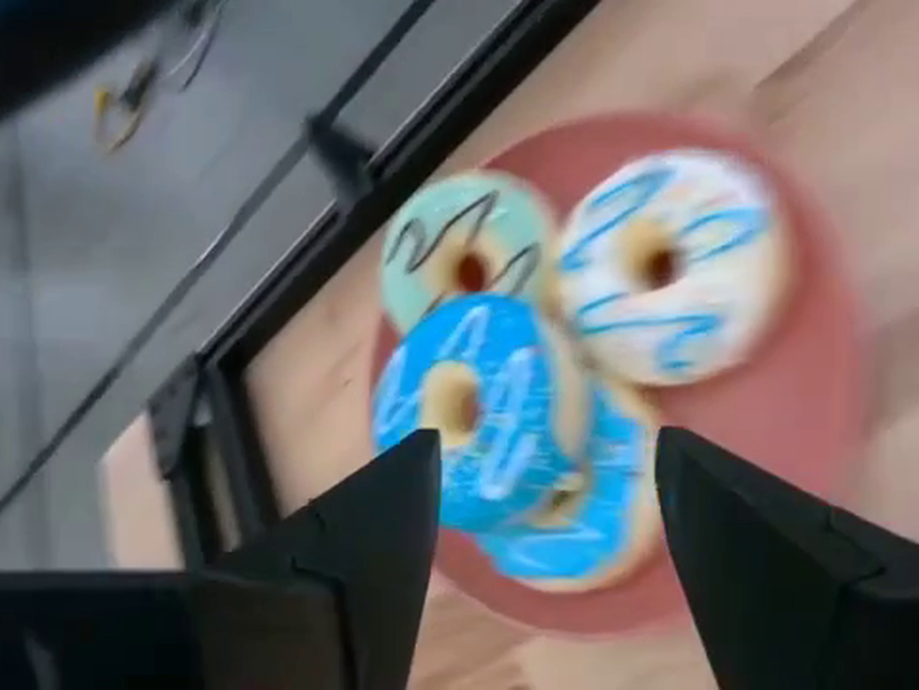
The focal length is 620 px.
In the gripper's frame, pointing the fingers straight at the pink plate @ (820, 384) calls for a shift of 93 millimetres right and 22 millimetres down.
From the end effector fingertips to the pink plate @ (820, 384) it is 128 millimetres.
